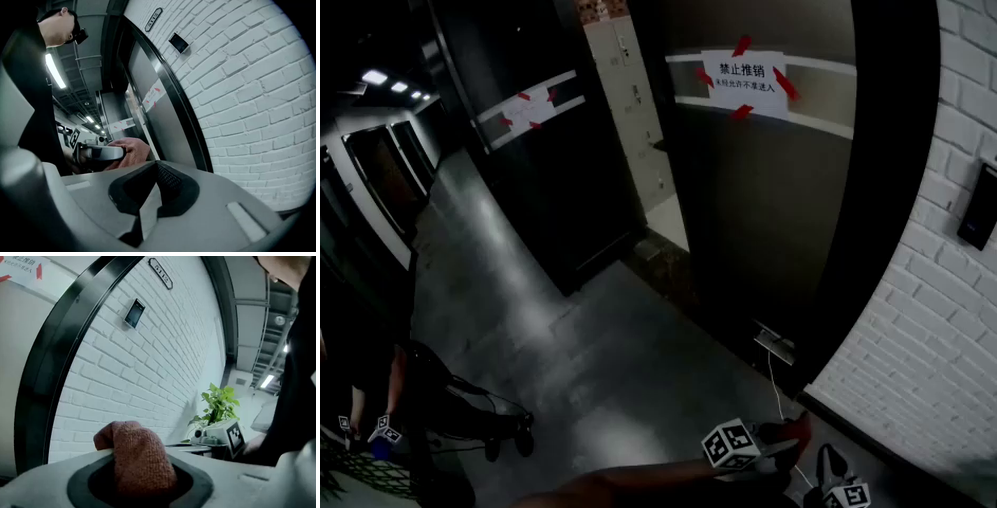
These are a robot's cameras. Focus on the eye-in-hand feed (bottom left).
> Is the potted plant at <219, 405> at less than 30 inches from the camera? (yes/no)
No
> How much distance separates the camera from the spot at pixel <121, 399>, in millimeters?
527 millimeters
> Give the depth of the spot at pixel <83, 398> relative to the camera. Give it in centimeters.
36.6 centimeters
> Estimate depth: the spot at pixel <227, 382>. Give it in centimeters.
309.1 centimeters
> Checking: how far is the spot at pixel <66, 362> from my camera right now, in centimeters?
28.2 centimeters
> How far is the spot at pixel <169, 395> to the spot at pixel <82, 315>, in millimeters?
794 millimeters
